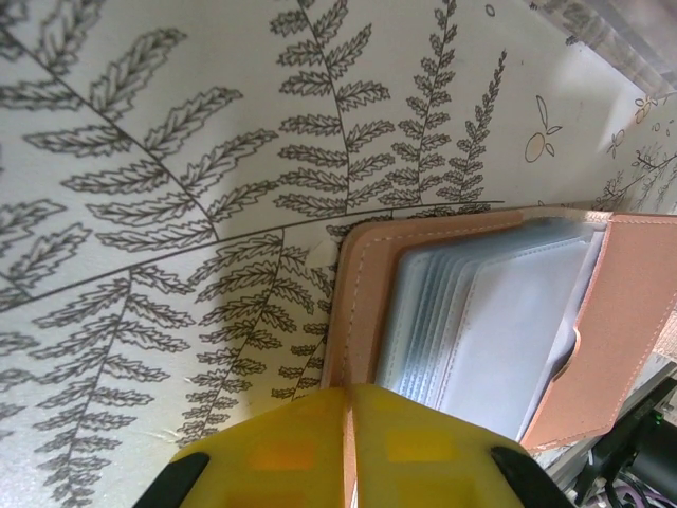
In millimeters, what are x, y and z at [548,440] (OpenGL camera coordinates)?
(85, -76, -168)

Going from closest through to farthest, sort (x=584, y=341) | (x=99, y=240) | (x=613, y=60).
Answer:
(x=99, y=240), (x=613, y=60), (x=584, y=341)

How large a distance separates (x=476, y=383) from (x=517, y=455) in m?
0.05

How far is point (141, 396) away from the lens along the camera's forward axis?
6.7 centimetres

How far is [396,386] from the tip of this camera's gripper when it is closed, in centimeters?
1.1

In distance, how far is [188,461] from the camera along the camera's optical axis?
61 mm

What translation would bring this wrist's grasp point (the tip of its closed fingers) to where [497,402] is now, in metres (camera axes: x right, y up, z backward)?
(0.044, -0.009, -0.027)

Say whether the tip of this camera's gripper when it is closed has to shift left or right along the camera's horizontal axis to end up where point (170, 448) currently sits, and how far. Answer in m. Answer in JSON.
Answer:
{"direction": "left", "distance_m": 0.033}

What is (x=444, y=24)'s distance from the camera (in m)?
0.07

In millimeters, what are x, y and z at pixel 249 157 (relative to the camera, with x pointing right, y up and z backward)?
(-14, 15, -62)

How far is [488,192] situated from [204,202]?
71 millimetres

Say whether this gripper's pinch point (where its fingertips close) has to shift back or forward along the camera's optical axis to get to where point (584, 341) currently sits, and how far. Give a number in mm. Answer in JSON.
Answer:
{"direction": "forward", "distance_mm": 54}

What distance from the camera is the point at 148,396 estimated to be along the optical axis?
0.221 ft

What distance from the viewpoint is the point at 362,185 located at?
77 mm

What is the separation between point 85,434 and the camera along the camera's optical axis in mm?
63

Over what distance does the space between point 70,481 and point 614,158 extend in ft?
0.56

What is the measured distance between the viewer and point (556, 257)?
10.6 centimetres

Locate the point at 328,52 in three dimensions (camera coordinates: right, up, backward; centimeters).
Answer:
(-0.2, 3.1, -6.3)

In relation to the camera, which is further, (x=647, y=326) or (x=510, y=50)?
(x=647, y=326)

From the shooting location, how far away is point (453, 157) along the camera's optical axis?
0.294 feet

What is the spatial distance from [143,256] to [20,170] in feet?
0.06

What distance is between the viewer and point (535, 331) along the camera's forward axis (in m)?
0.12

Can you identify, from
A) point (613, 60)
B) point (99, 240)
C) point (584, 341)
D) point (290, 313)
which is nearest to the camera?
point (99, 240)

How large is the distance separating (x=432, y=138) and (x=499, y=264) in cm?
3.2

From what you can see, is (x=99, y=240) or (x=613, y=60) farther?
(x=613, y=60)

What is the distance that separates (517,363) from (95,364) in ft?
0.34

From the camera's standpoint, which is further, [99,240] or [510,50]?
[510,50]
